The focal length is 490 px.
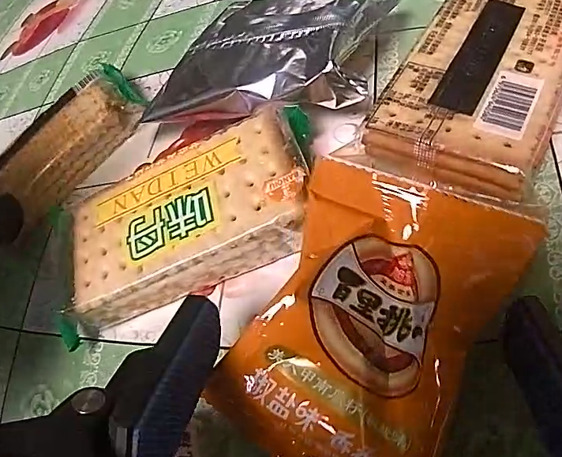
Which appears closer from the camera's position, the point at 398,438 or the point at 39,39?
the point at 398,438

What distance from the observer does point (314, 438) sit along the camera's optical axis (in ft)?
0.327

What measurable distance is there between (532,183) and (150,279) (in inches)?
4.60

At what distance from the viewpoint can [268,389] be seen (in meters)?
0.105

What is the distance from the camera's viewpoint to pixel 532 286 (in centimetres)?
12.0

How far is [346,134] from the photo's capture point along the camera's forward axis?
0.171 m

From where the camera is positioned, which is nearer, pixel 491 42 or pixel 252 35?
pixel 491 42

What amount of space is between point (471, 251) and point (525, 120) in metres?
0.046

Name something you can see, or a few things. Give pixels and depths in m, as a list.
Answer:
- orange bag (371, 334): 0.105 m

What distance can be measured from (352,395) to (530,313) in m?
0.042

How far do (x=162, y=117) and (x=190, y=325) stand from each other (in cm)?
10.6

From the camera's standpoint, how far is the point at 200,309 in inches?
4.36

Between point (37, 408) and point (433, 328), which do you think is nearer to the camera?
point (433, 328)

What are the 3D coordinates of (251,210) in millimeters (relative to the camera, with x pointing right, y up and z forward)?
(-9, 5, 141)

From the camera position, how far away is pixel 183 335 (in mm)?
101

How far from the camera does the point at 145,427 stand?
0.254 feet

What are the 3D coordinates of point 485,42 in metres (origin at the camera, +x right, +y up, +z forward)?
(0.068, 0.063, 0.145)

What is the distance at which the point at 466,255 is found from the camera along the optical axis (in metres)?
0.111
